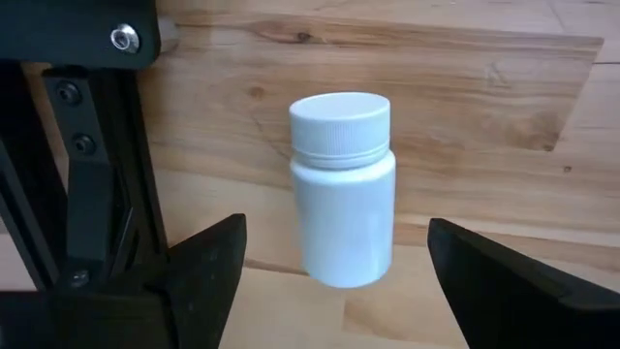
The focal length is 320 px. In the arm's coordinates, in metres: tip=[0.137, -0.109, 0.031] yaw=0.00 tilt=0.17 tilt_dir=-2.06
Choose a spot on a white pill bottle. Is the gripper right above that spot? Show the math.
White pill bottle: at (343, 161)
Spot straight below the gripper: (341, 222)
Gap right in the image ≈ 0.000 m
Gap up in the image ≈ 0.023 m
Image right, in the arm's axes = (cos(yaw), sin(yaw)) = (cos(0.00), sin(0.00)) = (1.000, 0.000)
Image up, in the arm's axes = (-sin(yaw), cos(yaw)) = (0.000, 1.000)
Move = gap right · image right + gap up · image up = 0.000 · (1.000, 0.000) + 0.023 · (0.000, 1.000) = (0.000, 0.023) m
New position = tip + move = (0.137, -0.109) + (0.000, 0.023) = (0.137, -0.086) m
Distance to move = √(0.000² + 0.023²) = 0.023 m
Lined up (within 0.02 m)? 0.023 ≥ 0.02, so no
